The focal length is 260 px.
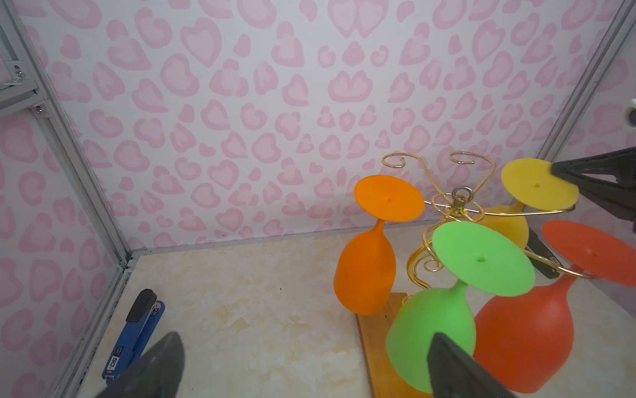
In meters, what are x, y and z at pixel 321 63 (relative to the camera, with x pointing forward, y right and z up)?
(0.545, 0.004, 0.267)

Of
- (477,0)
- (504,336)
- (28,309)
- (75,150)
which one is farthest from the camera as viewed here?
(477,0)

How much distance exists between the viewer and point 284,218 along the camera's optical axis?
725 mm

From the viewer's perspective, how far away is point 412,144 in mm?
692

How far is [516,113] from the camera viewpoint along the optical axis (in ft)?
2.318

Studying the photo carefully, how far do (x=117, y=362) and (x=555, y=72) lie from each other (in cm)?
109.9

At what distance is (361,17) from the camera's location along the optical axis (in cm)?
51.9

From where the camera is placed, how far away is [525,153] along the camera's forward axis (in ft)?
2.564

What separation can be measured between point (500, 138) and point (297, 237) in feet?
2.019

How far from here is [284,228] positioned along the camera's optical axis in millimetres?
745

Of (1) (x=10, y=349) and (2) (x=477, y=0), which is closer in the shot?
(1) (x=10, y=349)

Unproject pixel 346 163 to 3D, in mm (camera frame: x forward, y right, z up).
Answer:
(679, 71, 87)

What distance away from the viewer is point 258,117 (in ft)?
1.872

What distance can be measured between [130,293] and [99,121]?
0.355m

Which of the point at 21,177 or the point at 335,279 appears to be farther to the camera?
the point at 21,177

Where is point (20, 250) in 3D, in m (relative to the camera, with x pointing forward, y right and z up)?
(0.403, -0.506, -0.081)

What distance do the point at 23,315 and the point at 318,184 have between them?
61.8cm

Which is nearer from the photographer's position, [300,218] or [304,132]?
[304,132]

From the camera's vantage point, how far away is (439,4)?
0.539 meters

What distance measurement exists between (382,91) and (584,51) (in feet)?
1.618

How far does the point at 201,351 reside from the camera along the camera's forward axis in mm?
472

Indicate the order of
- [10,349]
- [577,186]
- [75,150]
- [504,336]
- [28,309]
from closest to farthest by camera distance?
[504,336] < [577,186] < [10,349] < [28,309] < [75,150]

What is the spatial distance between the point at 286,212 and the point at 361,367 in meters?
0.389
